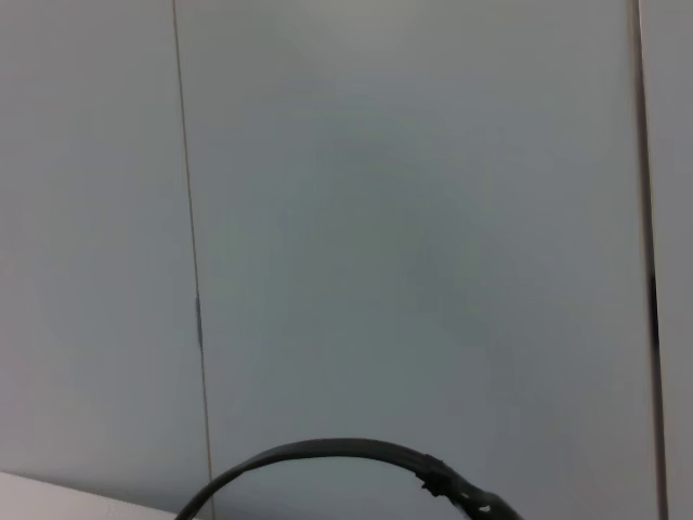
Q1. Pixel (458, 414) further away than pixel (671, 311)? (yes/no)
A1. Yes.

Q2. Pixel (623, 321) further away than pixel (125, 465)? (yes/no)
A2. No.

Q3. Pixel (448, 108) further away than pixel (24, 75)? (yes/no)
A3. No.

